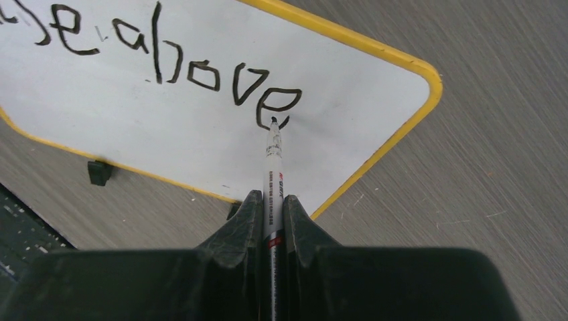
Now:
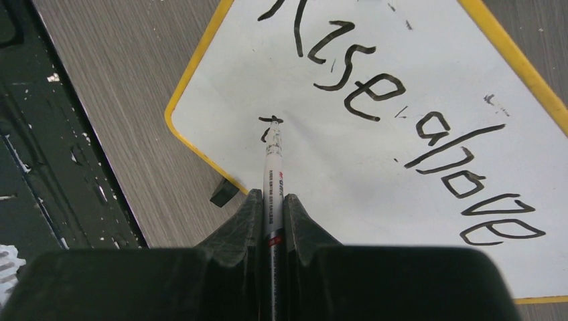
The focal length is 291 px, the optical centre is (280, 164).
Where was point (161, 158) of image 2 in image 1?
[44, 164]
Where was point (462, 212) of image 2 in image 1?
[235, 103]
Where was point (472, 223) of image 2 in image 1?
[253, 109]
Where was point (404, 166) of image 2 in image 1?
[158, 82]
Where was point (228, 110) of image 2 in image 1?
[29, 98]
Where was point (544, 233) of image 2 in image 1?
[300, 90]
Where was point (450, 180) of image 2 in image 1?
[195, 77]
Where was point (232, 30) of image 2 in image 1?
out of view
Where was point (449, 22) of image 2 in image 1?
out of view
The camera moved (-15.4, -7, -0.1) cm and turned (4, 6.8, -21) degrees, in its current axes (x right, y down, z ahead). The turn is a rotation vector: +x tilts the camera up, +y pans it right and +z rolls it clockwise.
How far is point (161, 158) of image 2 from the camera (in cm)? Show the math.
Same point in image 1: (44, 164)
Lens distortion: small
Corrected for the turn = (44, 164) rotated by (-4, -6.8, 21) degrees = (-2, 85)
Disparity in x = -2 - 161 = -163 px
Pixels from centre = -2 - 280 = -282 px
Depth = (focal length * move right - pixels from centre * move ahead) / disparity = (291 * (-15.4) - (-282) * (-0.1)) / (-163) = (-4481.4 - 28.2) / (-163) = -4509.6 / (-163) = 27.7 cm
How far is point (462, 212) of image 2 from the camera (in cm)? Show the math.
Same point in image 1: (235, 103)
Lens distortion: small
Corrected for the turn = (235, 103) rotated by (-4, -6.8, 21) degrees = (222, 104)
Disparity in x = 222 - 462 = -240 px
Pixels from centre = 222 - 280 = -58 px
Depth = (focal length * move right - pixels from centre * move ahead) / disparity = (291 * (-15.4) - (-58) * (-0.1)) / (-240) = (-4481.4 - 5.8) / (-240) = -4487.2 / (-240) = 18.7 cm
